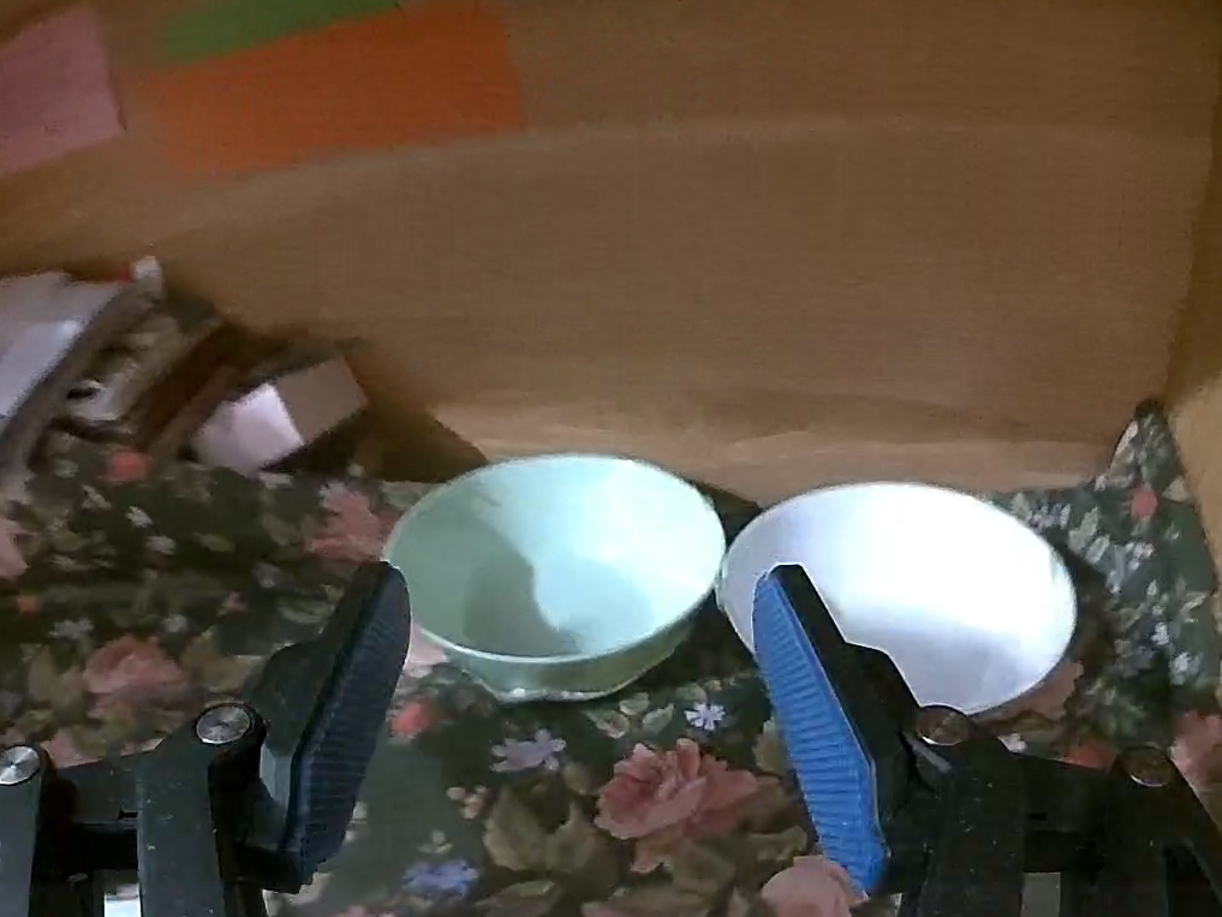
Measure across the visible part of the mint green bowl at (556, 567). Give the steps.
True span ≈ 14.1 cm
Edge pixels: (424, 636), (709, 502)
Span in pixels = sqrt((709 - 424)^2 + (636 - 502)^2) = 315 px
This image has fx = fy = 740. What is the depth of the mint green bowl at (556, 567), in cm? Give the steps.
Distance = focal length * true span / span in pixels = 740 * 14.1 / 315 = 33.1 cm
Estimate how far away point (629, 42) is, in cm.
27.6
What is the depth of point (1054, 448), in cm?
32.6
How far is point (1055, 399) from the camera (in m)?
0.31
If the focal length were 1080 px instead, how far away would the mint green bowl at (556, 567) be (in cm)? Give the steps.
Distance = focal length * true span / span in pixels = 1080 * 14.1 / 315 = 48.3 cm
